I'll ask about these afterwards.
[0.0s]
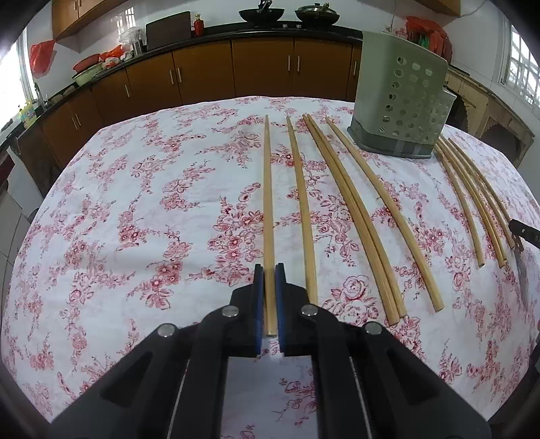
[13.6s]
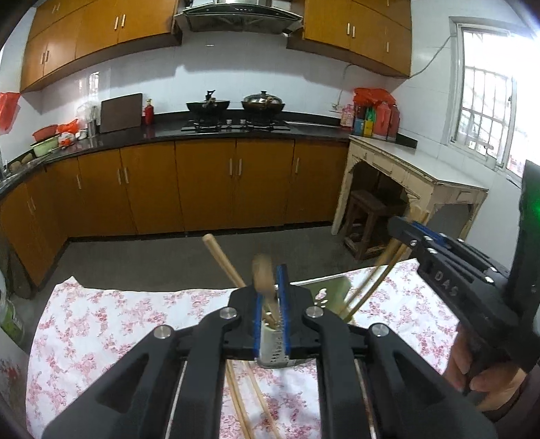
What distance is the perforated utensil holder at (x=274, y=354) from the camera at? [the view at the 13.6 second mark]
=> 25.5 cm
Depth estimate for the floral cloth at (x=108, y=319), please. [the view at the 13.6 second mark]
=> 29.6 cm
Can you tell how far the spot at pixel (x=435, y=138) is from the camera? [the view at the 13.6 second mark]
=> 130.4 cm
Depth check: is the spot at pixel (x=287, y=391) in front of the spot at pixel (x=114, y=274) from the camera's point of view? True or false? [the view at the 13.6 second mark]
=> true
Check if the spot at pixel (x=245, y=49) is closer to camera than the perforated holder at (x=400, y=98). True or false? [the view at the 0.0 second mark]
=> false
